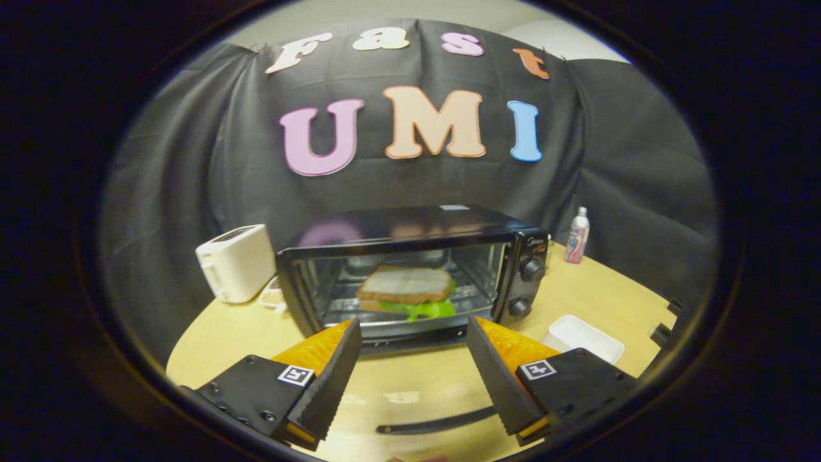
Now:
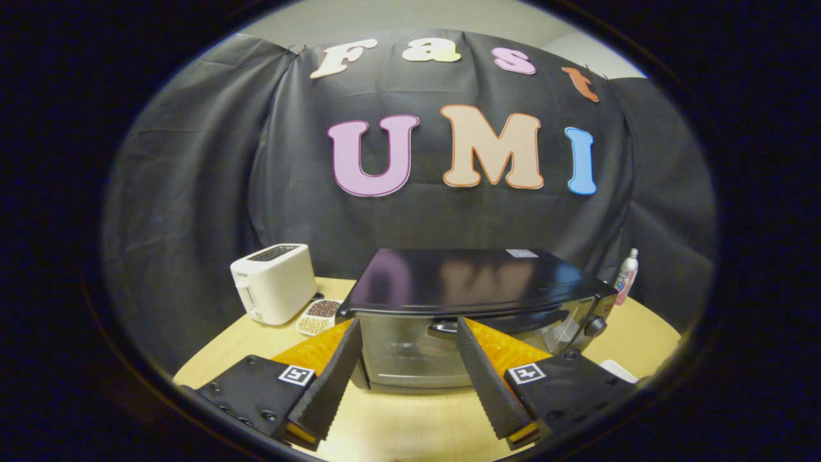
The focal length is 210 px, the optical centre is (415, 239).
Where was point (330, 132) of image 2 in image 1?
[281, 120]
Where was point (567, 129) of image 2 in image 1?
[510, 103]
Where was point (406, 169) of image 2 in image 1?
[352, 147]
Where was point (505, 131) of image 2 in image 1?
[446, 106]
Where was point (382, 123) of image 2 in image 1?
[329, 108]
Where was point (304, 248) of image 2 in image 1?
[261, 226]
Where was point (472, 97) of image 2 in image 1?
[415, 78]
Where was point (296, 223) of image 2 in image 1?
[254, 208]
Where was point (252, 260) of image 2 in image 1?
[215, 242]
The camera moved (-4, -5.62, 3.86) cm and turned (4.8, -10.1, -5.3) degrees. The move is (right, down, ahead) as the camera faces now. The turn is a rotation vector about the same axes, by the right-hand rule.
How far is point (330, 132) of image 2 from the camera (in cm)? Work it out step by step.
Match in image 1: (281, 120)
Lens distortion: too large to triangulate
Estimated depth ≈ 59.6 cm
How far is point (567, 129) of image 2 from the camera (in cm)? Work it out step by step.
Match in image 1: (510, 103)
Lens distortion: too large to triangulate
Estimated depth ≈ 54.1 cm
